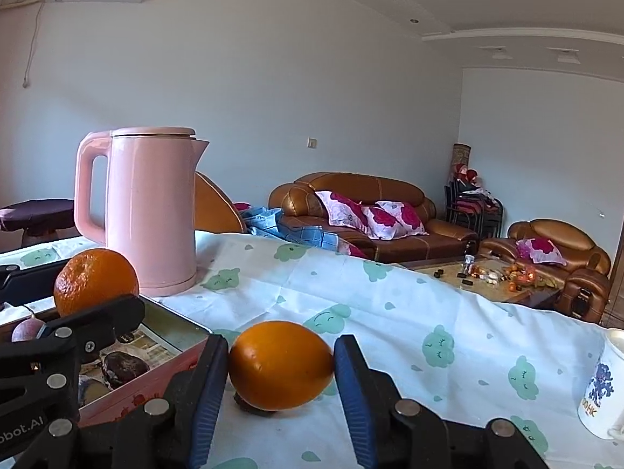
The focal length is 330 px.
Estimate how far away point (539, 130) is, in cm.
296.1
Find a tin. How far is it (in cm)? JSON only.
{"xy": [146, 388], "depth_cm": 21.2}
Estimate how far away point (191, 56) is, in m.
2.193
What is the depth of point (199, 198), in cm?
142.9
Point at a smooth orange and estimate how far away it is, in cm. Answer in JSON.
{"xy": [275, 375], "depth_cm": 11.0}
